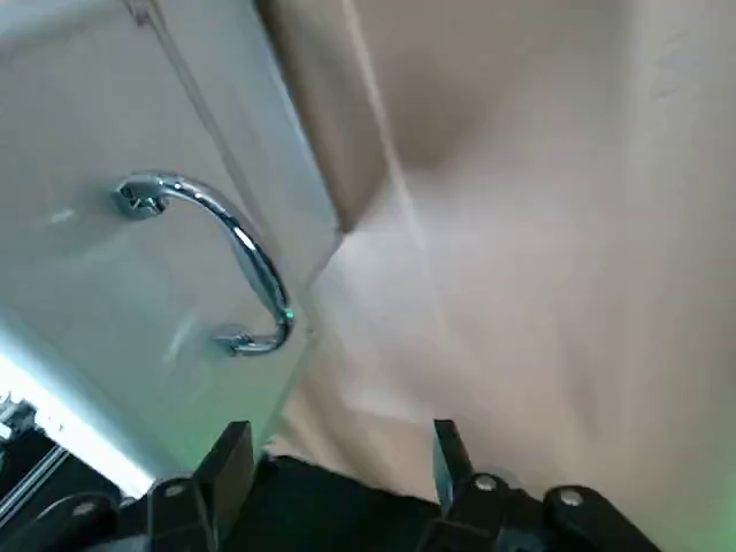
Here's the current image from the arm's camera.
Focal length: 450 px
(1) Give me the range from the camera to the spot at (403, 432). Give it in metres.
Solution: 0.703m
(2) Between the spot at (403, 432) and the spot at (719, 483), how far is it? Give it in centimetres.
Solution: 39.6cm
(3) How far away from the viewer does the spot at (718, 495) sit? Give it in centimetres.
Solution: 45.9cm
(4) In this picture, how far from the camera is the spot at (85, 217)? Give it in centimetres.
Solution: 20.4cm
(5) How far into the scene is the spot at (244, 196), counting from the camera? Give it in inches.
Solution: 12.0in
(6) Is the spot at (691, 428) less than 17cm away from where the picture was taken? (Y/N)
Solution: N
